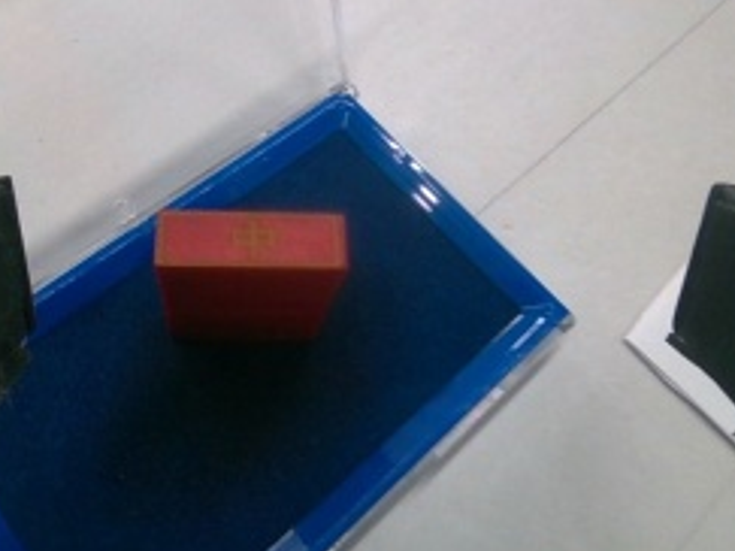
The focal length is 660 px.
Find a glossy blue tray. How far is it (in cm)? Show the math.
Pixel: (173, 470)
Edges: (92, 259), (352, 529)
Apparent size = √((352 − 92)² + (529 − 259)²) = 375 px
Real size ≈ 8.2 cm
Distance from the camera = focal length × real size ÷ apparent size = 660 × 8.2 ÷ 375 = 14.4 cm
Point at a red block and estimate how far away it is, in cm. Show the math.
Pixel: (252, 267)
Edges: (158, 274), (342, 278)
Apparent size = √((342 − 158)² + (278 − 274)²) = 184 px
Real size ≈ 3.2 cm
Distance from the camera = focal length × real size ÷ apparent size = 660 × 3.2 ÷ 184 = 11.5 cm
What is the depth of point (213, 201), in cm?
15.9
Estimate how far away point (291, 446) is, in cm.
14.0
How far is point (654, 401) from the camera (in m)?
0.169
